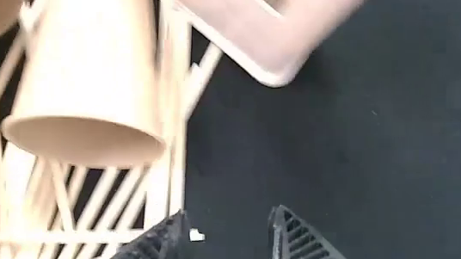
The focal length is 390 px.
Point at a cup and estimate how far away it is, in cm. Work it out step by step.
Location: (93, 83)
Opposite edges: (24, 69), (156, 69)
Size in the image = 156 − 24 = 132 px
Actual size ≈ 6.1 cm
Depth = focal length × actual size / size in the image = 390 × 6.1 / 132 = 18.0 cm
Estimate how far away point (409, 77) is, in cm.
28.9
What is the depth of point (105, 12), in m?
0.18
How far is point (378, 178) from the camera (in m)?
0.27
